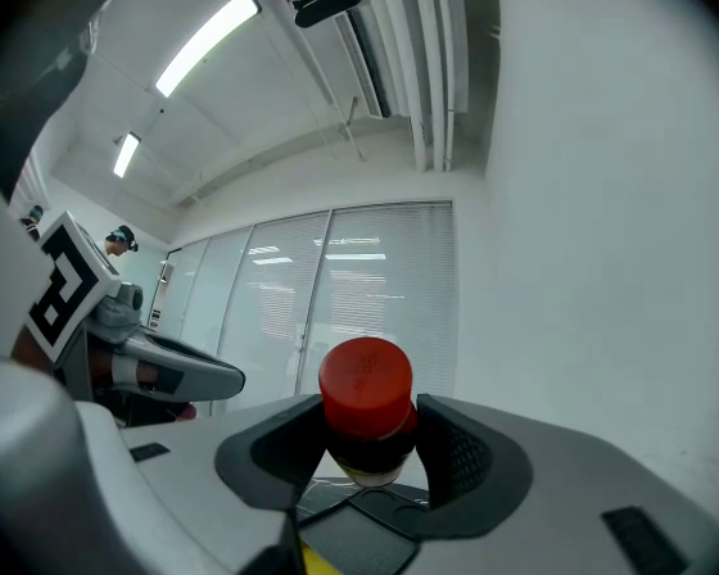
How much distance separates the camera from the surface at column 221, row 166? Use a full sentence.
The camera is separated from the surface at column 221, row 166 by 2.53 m.
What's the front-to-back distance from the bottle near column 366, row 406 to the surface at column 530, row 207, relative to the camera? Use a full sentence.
Along the optical axis, the surface at column 530, row 207 is offset behind the bottle near column 366, row 406 by 0.59 m.
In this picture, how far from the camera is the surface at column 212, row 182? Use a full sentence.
In this image, the depth of the surface at column 212, row 182 is roughly 3.11 m.
